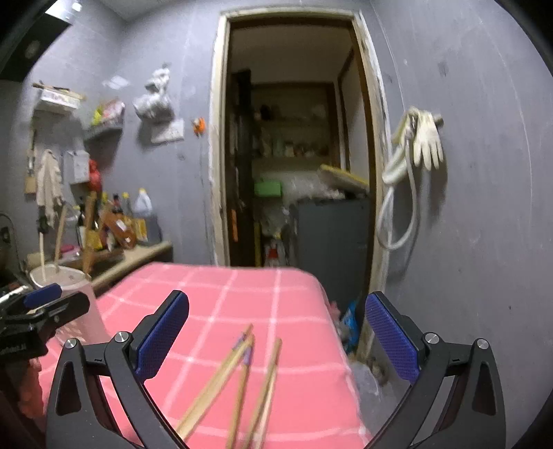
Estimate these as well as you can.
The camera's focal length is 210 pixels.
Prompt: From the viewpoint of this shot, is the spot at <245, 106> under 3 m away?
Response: Yep

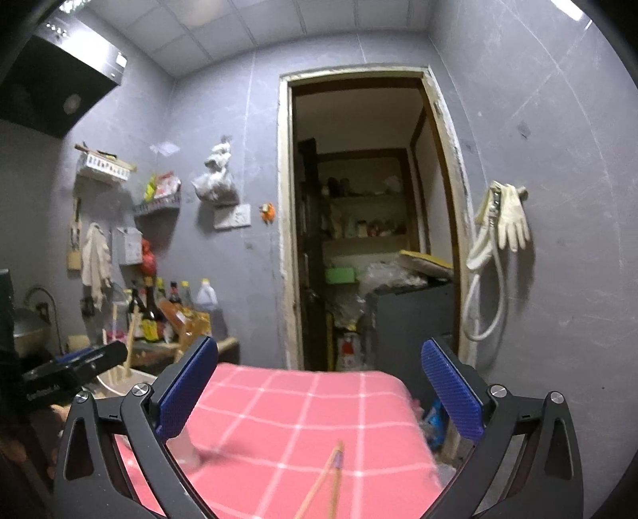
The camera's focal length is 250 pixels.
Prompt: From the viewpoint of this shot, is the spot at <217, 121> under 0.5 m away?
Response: Nope

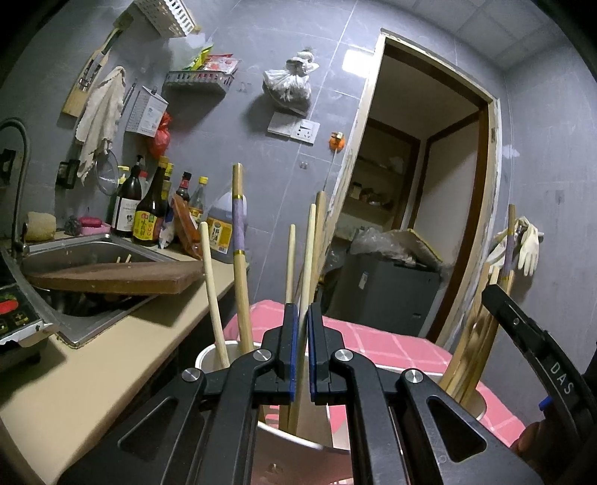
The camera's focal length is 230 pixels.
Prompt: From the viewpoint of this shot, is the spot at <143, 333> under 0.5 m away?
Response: Yep

